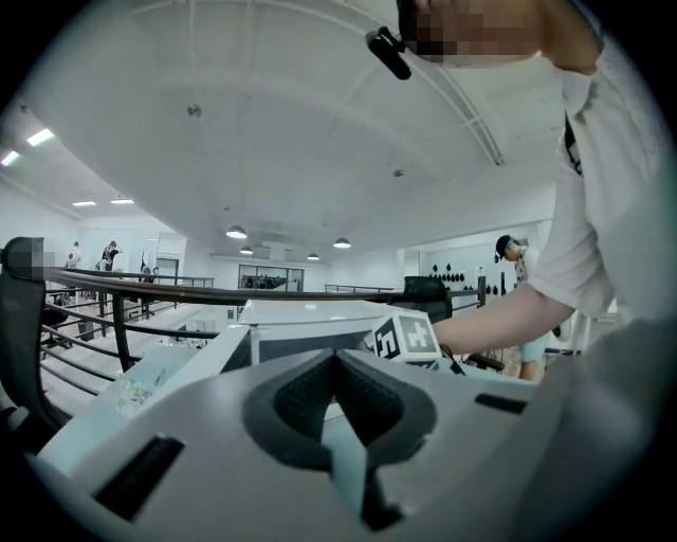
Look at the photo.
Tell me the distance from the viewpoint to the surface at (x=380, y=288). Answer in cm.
I'd say 512.7 cm.
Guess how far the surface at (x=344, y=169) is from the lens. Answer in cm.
I'd estimate 310.3 cm.
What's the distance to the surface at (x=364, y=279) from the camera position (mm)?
5688 mm.
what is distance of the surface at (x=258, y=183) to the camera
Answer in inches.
130.0 in, roughly.
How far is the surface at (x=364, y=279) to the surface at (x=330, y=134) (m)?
Estimated: 4.483 m.
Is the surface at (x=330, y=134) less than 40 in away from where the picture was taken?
No.
